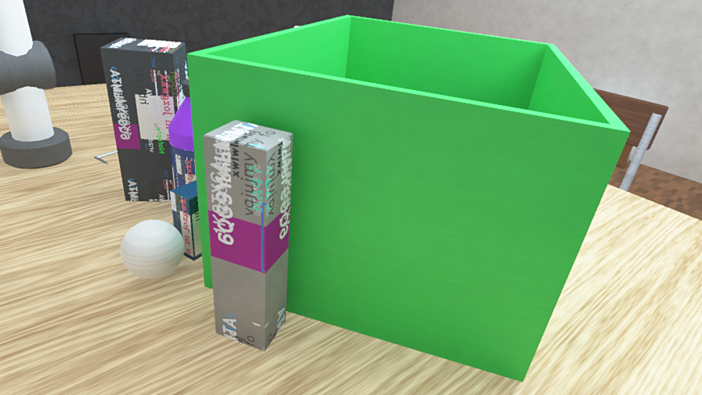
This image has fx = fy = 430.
Prompt: Give the 3D distance separating the ball seen at [152, 249] and the box seen at [248, 229].
Response: My estimate is 140 mm.

Prompt: Need the farther of the point at [202, 230] and the point at [320, 25] from the camera.
Response: The point at [320, 25] is further.

Prompt: Estimate how far from the lens the ball seen at [152, 249] is.
Response: Its depth is about 394 mm.

